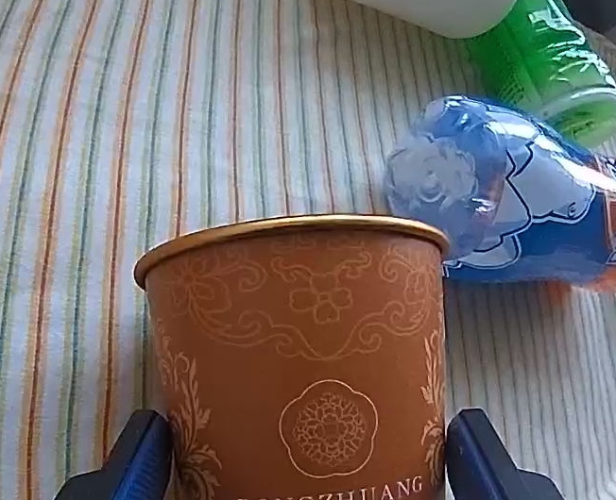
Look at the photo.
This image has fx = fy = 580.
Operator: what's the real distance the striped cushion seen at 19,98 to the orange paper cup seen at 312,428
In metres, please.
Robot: 0.127
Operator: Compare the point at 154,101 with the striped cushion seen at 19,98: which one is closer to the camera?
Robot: striped cushion seen at 19,98
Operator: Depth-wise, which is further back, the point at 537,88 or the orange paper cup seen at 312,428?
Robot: point at 537,88
